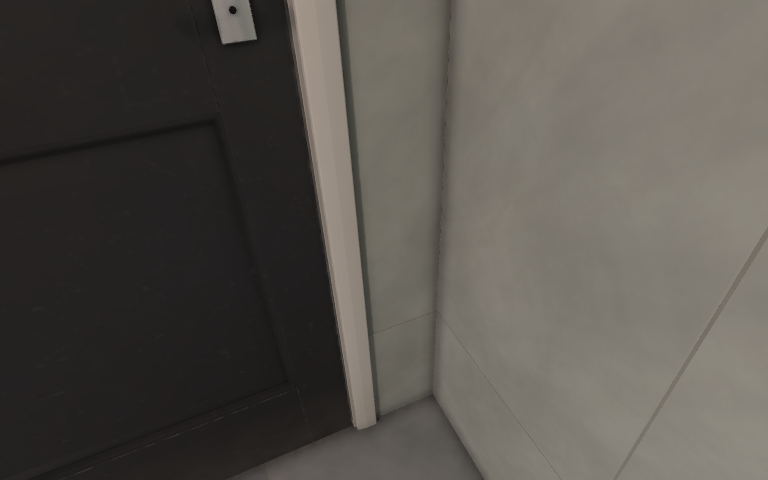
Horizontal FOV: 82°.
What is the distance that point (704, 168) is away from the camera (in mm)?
352

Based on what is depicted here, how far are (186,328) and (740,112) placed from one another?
30.11 inches

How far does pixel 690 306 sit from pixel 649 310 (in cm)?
4.6

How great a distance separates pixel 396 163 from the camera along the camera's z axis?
28.31 inches

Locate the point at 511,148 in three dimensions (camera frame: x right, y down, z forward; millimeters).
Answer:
(167, -120, 574)

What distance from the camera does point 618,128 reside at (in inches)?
16.35

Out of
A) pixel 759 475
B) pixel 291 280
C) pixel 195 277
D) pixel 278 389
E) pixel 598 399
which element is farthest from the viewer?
pixel 278 389

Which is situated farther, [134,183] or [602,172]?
[134,183]

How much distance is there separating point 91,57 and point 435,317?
0.78 meters

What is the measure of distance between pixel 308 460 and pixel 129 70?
3.015 feet

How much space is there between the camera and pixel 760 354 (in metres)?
0.35

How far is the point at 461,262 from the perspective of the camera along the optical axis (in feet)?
2.63

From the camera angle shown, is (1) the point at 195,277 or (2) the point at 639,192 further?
(1) the point at 195,277

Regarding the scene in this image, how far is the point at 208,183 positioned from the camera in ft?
2.03

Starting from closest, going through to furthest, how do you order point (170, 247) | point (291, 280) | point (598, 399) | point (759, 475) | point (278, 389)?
point (759, 475) → point (598, 399) → point (170, 247) → point (291, 280) → point (278, 389)

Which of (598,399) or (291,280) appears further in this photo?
(291,280)

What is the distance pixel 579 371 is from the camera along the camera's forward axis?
57.3 centimetres

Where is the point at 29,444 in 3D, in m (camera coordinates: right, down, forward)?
(-0.598, 0.345, 0.740)

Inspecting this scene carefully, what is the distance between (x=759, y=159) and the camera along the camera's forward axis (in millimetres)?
314

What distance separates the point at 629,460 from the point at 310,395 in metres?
0.64

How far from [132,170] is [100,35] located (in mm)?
161

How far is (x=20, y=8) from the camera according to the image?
43.5 cm

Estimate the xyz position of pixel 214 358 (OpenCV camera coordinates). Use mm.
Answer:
(-310, 217, 802)
